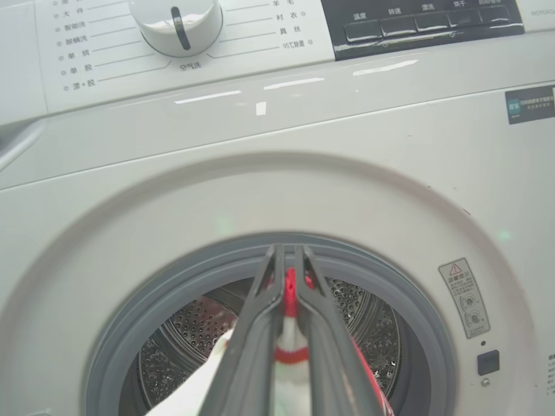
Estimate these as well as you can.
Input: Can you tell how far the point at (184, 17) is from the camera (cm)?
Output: 16.1
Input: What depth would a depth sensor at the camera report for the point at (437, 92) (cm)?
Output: 19.1
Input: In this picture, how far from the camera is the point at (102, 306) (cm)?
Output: 19.4
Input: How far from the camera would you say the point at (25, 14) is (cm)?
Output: 16.8
